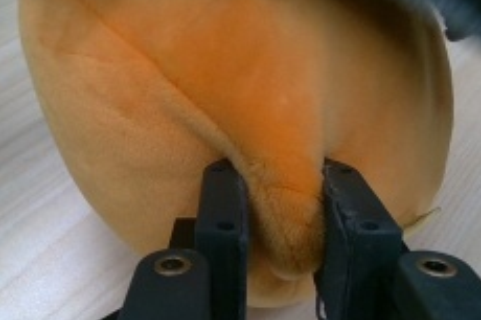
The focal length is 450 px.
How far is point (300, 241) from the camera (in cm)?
8.9
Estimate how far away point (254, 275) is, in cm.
9.8
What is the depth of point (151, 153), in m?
0.10
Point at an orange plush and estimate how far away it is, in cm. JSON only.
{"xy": [214, 49], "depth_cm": 8.8}
